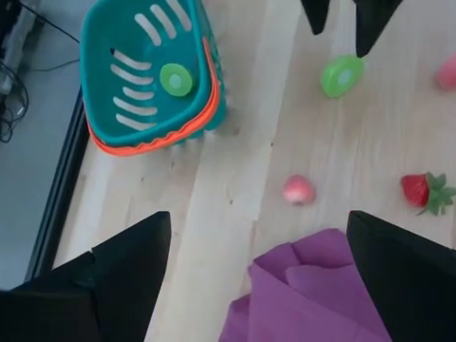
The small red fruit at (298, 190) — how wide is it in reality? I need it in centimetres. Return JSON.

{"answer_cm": 3.4}

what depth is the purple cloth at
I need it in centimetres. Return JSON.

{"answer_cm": 25.1}

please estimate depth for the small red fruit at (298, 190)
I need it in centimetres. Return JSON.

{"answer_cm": 32.2}

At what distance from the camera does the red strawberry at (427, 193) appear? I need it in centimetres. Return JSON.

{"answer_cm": 27.3}

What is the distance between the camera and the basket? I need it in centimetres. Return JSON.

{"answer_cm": 45.1}

